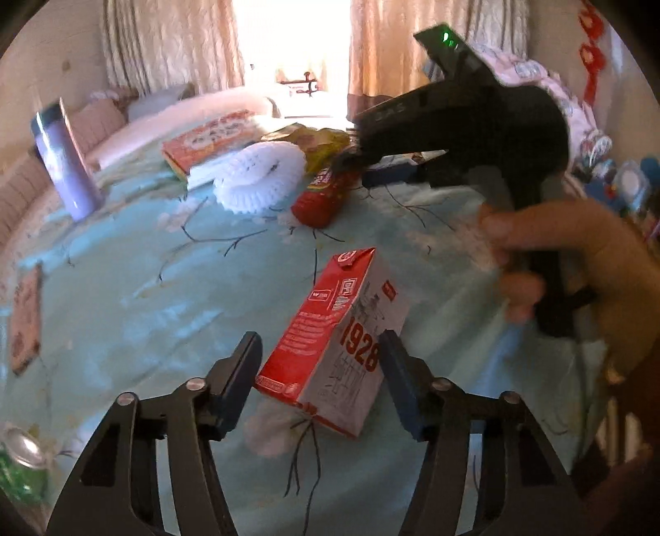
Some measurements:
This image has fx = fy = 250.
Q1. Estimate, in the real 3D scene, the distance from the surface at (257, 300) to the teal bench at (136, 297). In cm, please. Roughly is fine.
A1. Around 11 cm.

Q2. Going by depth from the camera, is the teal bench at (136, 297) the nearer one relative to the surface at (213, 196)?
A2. Yes.

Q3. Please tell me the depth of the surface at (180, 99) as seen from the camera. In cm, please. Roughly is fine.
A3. Around 138 cm.

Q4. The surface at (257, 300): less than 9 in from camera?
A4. Yes.

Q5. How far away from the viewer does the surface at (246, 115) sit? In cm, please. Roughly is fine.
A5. Around 35 cm.

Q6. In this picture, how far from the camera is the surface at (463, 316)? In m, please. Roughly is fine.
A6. Around 0.15 m.

